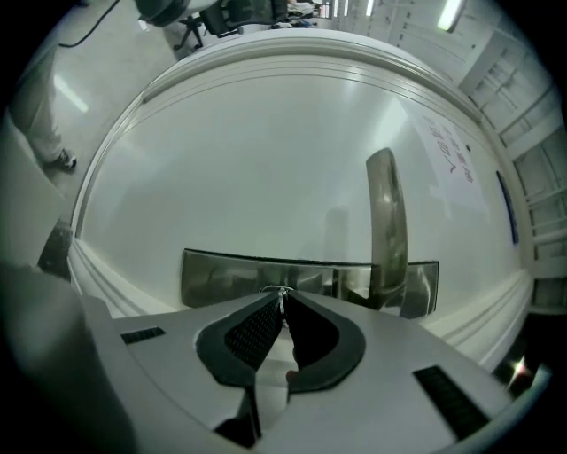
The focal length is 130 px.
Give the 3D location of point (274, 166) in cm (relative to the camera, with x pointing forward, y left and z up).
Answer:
(16.4, 1.5, 7.8)

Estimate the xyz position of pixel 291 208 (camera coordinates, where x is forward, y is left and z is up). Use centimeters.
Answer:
(14.9, -0.6, 2.0)

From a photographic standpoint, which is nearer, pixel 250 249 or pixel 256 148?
pixel 250 249

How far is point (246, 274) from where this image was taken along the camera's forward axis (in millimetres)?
132

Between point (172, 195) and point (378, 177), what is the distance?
26.0cm

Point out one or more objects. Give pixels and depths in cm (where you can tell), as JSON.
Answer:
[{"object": "lever handle", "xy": [385, 222], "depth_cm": 7.7}, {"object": "white door", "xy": [266, 160], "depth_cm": 16.7}, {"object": "small silver key", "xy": [282, 290]}, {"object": "steel lock plate", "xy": [221, 277], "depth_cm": 13.2}]

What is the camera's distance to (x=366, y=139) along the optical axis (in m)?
0.165

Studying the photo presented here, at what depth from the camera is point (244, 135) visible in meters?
0.181

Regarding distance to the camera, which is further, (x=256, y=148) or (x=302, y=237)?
(x=256, y=148)

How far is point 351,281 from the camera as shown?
121 millimetres

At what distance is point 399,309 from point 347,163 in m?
0.167

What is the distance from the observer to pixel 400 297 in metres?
0.062

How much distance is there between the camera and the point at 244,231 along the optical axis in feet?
0.483

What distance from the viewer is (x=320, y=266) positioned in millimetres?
130

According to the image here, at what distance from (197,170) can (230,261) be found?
14.9 cm

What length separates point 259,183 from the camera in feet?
0.524

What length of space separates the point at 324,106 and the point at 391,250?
0.846ft
